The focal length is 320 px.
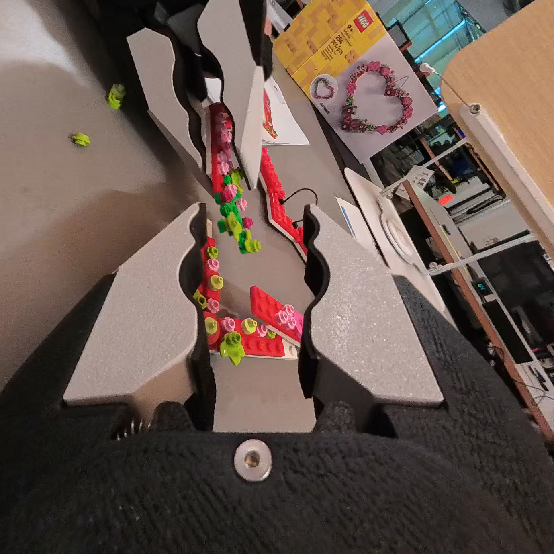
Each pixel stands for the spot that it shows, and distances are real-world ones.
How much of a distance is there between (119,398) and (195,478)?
0.077ft

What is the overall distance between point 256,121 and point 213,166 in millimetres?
34

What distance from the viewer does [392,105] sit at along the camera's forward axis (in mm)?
489

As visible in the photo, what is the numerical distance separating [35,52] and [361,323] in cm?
20.9

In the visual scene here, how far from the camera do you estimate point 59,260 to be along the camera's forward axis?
0.124 metres

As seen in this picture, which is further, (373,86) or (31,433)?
(373,86)

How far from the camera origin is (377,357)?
0.246 feet

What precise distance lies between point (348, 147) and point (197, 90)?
40.1 cm

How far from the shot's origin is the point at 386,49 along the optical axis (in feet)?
1.450

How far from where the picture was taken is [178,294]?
0.086m

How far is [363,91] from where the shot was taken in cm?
48.1

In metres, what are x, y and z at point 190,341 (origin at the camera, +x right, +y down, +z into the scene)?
(-0.020, 0.014, 0.075)

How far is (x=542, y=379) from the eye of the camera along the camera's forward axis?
1.651 metres

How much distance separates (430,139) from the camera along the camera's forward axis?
458.4 cm

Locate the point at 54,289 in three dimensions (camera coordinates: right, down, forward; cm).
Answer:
(-8.5, 0.4, 12.0)

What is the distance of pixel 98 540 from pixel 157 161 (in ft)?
0.604

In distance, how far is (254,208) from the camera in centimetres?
24.8

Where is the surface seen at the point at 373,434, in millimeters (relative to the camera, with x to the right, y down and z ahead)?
(19, 31, 73)

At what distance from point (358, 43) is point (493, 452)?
0.539m
